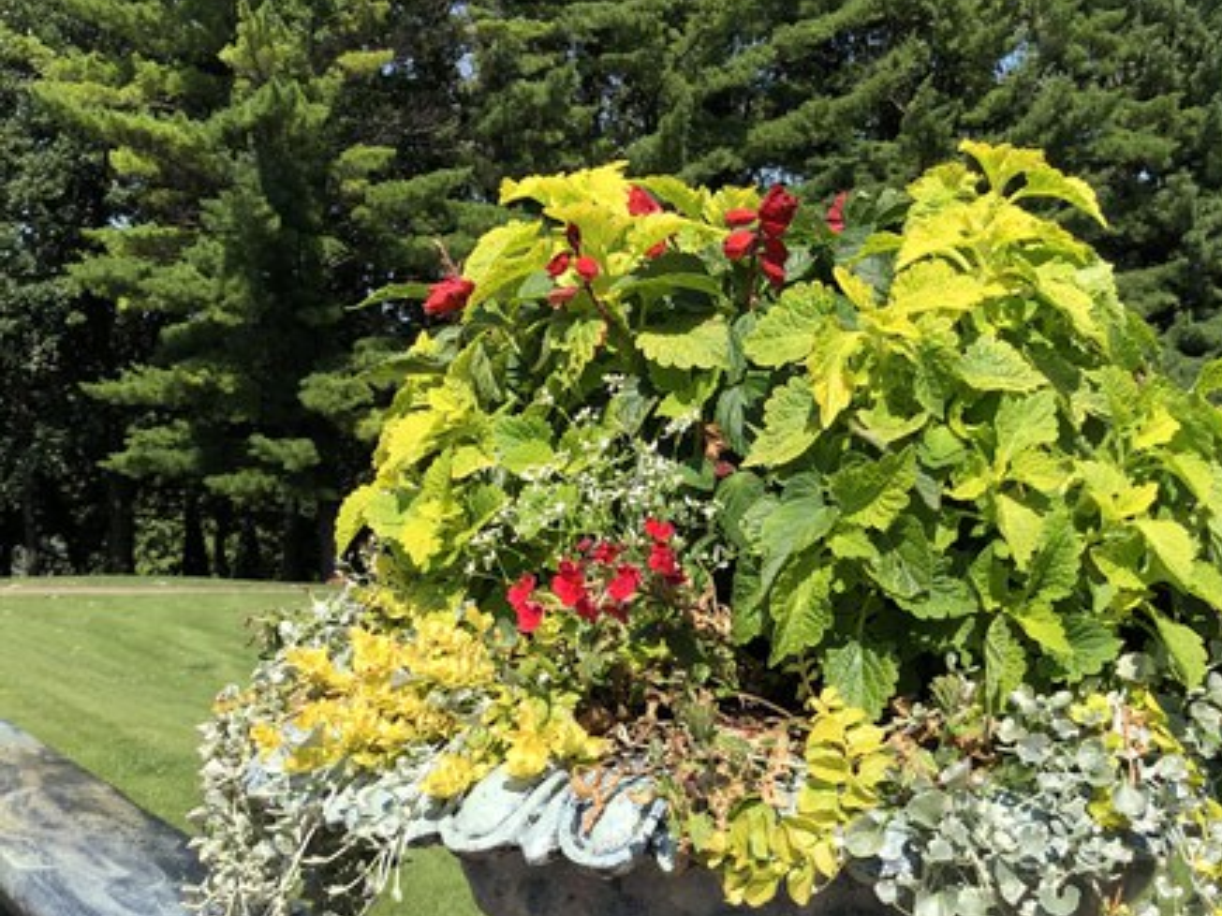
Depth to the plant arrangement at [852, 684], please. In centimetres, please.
146.3 cm
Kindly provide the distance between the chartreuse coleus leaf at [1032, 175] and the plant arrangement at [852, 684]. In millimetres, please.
502 mm
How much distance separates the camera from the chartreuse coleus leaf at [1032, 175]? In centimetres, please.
171.7 cm
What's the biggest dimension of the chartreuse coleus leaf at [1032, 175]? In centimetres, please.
12.7 cm
